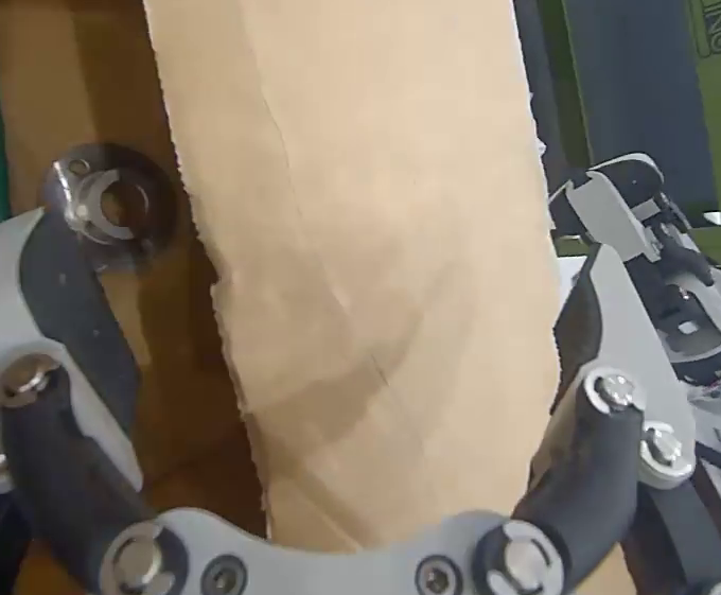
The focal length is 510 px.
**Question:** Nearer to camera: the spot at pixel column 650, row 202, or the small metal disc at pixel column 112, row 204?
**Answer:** Looks like the small metal disc at pixel column 112, row 204.

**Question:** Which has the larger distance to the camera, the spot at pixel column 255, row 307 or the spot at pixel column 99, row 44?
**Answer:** The spot at pixel column 99, row 44 lies farther out.

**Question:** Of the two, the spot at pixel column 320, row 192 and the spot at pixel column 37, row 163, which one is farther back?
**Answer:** That's the spot at pixel column 37, row 163.

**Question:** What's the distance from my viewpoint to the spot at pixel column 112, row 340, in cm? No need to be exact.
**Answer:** 10 cm, roughly.

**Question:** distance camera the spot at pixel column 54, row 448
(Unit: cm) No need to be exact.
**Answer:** Roughly 7 cm from the viewpoint.

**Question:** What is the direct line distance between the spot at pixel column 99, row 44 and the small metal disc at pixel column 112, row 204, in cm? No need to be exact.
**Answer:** 7 cm or so.

